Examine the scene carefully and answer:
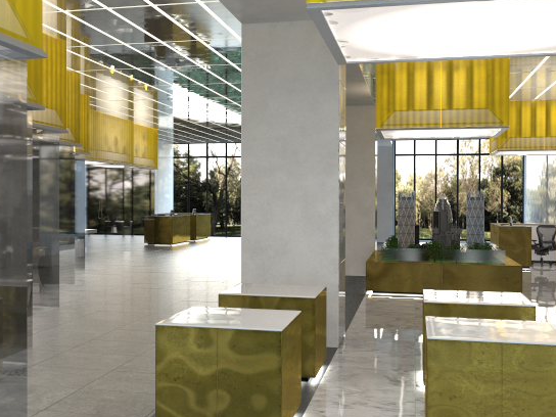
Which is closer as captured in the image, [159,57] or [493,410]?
[493,410]

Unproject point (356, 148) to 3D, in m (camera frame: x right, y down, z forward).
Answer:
(2.38, -1.88, 28.28)

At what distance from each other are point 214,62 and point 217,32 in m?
4.15

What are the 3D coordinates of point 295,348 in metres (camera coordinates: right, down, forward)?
(0.17, 1.52, 9.65)

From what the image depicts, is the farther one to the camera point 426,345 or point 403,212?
point 403,212

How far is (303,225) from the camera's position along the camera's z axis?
1466cm

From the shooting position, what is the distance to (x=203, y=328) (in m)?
8.71

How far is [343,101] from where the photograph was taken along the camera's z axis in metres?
15.5

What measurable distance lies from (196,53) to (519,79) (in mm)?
10500

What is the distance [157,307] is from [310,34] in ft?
24.8

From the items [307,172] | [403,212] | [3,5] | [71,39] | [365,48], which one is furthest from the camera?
[403,212]

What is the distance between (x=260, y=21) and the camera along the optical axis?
48.0ft

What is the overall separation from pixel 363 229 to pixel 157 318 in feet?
39.5

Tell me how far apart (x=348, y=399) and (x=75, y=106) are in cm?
1502

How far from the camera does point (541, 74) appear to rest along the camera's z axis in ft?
84.1

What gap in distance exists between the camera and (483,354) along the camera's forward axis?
833cm

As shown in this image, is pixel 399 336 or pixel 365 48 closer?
pixel 365 48

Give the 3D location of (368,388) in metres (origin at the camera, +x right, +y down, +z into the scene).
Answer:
(1.11, 2.31, 11.50)

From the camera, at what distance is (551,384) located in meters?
8.25

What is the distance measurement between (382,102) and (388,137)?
3050 millimetres

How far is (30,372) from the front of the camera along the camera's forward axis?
11.7 meters

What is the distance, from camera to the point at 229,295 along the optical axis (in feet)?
38.5

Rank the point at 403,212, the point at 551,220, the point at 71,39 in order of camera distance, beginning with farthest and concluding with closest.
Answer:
1. the point at 551,220
2. the point at 403,212
3. the point at 71,39
